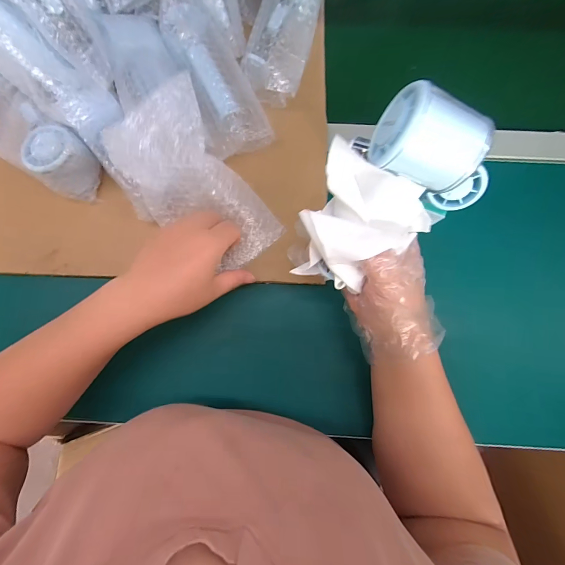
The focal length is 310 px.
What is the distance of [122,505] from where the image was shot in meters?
0.188

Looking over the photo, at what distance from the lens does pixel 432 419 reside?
0.291 metres

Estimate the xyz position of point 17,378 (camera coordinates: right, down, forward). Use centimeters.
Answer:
(-22.3, 8.0, 24.6)

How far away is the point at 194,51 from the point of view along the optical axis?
34.6 centimetres

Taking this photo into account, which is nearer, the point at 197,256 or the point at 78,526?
the point at 78,526

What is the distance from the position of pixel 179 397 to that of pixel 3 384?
7.38 inches

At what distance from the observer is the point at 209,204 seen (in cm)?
33.4

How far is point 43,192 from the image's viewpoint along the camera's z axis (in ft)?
1.182

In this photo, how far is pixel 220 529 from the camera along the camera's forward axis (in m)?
0.192

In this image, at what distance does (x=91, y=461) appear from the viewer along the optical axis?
21.4cm

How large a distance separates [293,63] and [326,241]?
0.837 ft

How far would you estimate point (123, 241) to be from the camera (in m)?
0.354

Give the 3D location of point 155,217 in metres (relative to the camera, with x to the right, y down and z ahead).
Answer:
(-0.143, -0.073, 0.336)

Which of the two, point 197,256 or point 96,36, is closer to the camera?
point 197,256

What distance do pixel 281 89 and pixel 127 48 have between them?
18.3cm

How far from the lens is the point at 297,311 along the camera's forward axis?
1.333 ft

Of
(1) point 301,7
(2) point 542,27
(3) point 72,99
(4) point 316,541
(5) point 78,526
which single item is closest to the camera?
(5) point 78,526

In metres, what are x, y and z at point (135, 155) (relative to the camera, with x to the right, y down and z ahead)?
(-0.143, -0.124, 0.289)

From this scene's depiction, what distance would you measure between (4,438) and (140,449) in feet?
0.421

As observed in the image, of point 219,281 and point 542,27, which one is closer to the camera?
point 219,281

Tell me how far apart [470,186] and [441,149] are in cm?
17.5

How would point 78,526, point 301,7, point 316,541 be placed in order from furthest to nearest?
point 301,7
point 316,541
point 78,526

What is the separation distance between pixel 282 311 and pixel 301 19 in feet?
1.192
